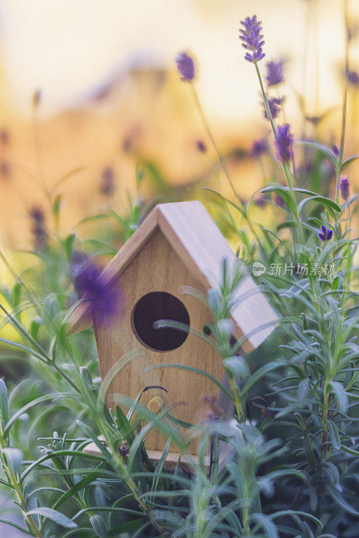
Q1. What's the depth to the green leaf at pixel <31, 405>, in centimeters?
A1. 46

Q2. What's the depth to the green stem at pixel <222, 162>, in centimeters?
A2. 59

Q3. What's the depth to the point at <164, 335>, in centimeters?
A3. 54

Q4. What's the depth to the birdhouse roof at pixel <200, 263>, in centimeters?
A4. 46

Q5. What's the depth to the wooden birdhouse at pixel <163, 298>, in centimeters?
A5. 53

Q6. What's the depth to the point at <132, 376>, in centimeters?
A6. 51

